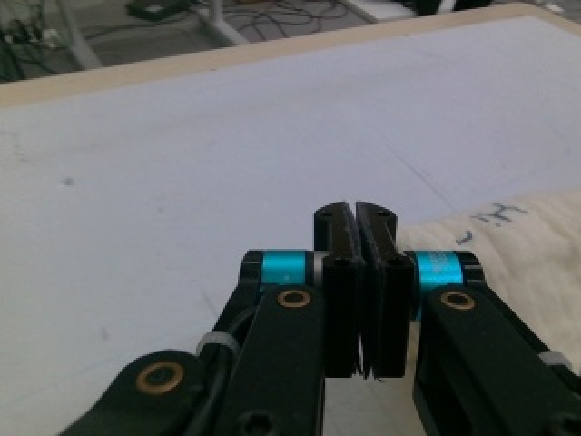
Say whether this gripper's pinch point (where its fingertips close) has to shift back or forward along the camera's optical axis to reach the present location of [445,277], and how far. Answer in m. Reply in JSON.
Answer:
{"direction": "back", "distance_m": 0.033}

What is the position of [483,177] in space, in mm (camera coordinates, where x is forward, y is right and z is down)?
(245, 124, -26)

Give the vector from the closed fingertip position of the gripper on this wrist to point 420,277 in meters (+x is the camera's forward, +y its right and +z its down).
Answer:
(-0.032, 0.011, 0.005)

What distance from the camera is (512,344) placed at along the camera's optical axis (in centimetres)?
5.8

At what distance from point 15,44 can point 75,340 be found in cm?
188.6

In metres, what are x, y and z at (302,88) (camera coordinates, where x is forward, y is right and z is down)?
(0.309, 0.010, -0.102)

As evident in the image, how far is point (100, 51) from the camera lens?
1690 mm

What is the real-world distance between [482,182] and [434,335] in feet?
0.664

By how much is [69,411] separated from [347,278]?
0.126 m

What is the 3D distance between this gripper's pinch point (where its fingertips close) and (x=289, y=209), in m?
0.108

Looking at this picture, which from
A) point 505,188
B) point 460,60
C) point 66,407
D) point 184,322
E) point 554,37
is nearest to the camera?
point 66,407

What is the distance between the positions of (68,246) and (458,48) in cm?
37.4

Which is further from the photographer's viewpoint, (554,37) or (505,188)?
(554,37)

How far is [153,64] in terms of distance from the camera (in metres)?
0.327

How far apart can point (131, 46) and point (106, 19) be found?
32.5 centimetres

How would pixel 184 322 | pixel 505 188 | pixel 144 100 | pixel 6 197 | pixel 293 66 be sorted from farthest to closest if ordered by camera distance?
pixel 293 66
pixel 144 100
pixel 505 188
pixel 6 197
pixel 184 322

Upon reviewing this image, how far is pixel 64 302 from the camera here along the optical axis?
17.6 centimetres

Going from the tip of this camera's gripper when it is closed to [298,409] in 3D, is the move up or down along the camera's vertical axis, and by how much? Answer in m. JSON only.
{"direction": "down", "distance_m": 0.016}

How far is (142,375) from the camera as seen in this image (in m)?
0.057

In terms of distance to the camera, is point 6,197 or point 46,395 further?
point 6,197

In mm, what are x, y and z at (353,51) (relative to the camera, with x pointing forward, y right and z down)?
(358, 58, -152)

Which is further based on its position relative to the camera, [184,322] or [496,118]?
[496,118]

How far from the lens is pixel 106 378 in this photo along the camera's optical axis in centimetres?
15.4

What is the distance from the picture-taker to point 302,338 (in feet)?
0.202

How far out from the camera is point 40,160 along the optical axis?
23.8 centimetres

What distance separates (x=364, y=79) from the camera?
1.061 ft

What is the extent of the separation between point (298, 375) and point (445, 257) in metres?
0.045
